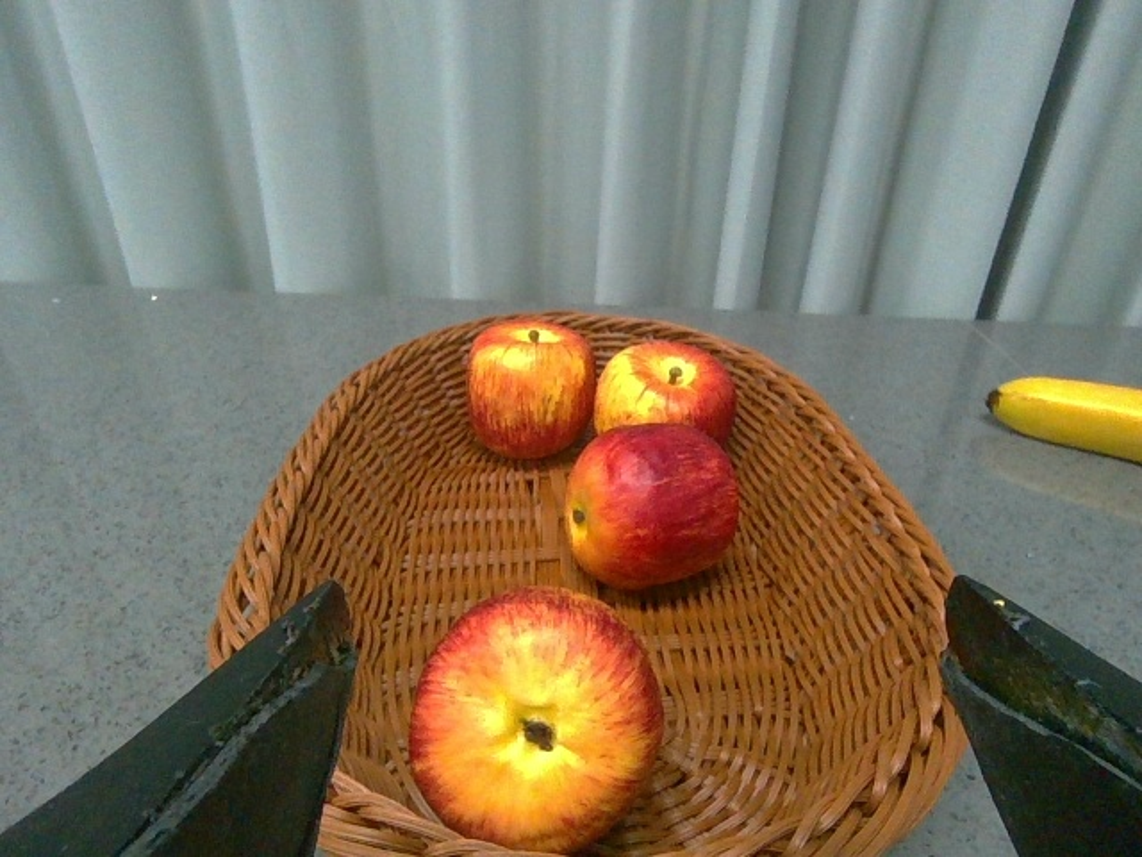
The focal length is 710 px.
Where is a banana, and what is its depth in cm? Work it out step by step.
Pixel: (1084, 415)
Edge pixels: (1061, 444), (1072, 378)
Apparent size = √((1072 − 1061)² + (444 − 378)²) = 67 px
True size ≈ 4.1 cm
Distance from the camera = focal length × true size ÷ apparent size = 710 × 4.1 ÷ 67 = 43.4 cm
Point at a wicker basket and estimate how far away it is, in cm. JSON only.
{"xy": [814, 736], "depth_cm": 23.6}
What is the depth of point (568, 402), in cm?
35.9
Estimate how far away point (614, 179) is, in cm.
60.7
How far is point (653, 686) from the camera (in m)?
0.186
